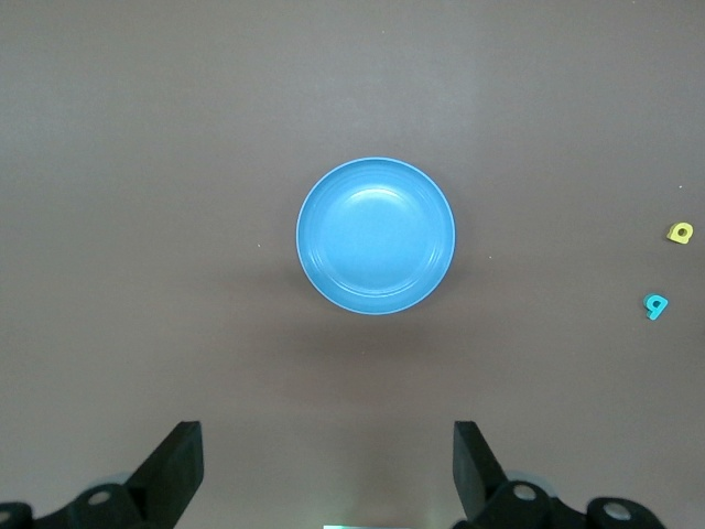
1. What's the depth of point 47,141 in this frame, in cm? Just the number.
54.2
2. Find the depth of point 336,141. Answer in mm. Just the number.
530
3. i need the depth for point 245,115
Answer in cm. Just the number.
52.7
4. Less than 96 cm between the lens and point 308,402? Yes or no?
Yes.
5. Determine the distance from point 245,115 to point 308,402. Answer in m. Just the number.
0.396
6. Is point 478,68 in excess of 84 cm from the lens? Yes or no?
No.
